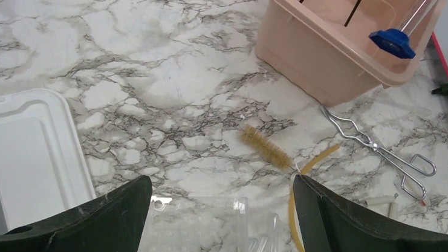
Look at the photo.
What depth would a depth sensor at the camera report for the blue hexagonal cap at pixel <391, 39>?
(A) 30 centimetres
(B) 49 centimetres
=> (A) 30 centimetres
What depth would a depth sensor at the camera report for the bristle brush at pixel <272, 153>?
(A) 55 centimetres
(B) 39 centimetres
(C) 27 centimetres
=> (B) 39 centimetres
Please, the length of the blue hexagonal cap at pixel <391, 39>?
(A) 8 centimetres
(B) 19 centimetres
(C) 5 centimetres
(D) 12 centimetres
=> (C) 5 centimetres
